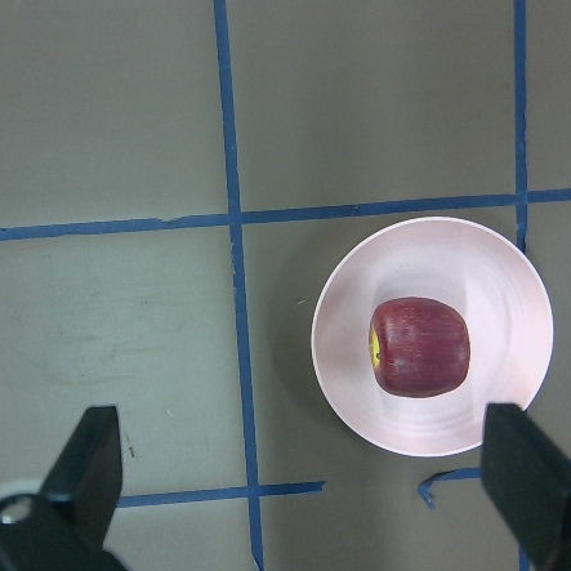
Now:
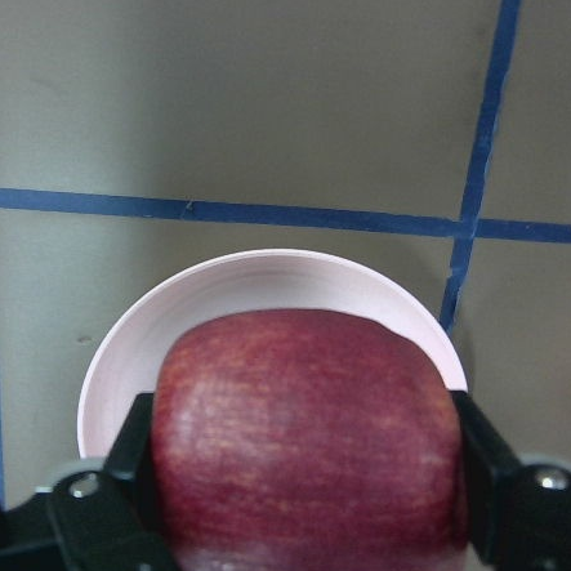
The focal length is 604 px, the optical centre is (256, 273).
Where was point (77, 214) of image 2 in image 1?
[292, 221]
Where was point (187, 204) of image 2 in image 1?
[355, 206]
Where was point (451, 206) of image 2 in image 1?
[510, 187]
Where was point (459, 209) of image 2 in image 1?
[515, 187]
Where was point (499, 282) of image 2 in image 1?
[548, 229]
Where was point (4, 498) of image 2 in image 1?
[252, 420]
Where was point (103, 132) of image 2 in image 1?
[304, 170]
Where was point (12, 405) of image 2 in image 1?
[256, 351]
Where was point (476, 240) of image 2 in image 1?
[529, 204]
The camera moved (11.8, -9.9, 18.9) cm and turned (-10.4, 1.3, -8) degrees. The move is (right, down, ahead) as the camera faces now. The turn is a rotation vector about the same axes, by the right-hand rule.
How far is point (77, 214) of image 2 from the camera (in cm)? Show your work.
In image 1: (292, 221)
Lens distortion: small
Corrected for the turn = (292, 221) rotated by (10.4, -1.3, 8) degrees = (294, 113)
Disparity in x = 294 - 77 = 217 px
Pixels from centre = 294 - 256 = 38 px
Depth = (focal length · move right - pixels from centre · move ahead) / disparity = (604 · 11.8 - 38 · 18.9) / 217 = (7127.2 - 718.2) / 217 = 6409 / 217 = 29.5 cm
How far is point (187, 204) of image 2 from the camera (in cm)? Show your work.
In image 1: (355, 206)
Lens distortion: small
Corrected for the turn = (355, 206) rotated by (10.4, -1.3, 8) degrees = (361, 107)
Disparity in x = 361 - 187 = 174 px
Pixels from centre = 361 - 256 = 105 px
Depth = (focal length · move right - pixels from centre · move ahead) / disparity = (604 · 11.8 - 105 · 18.9) / 174 = (7127.2 - 1984.5) / 174 = 5142.7 / 174 = 29.6 cm
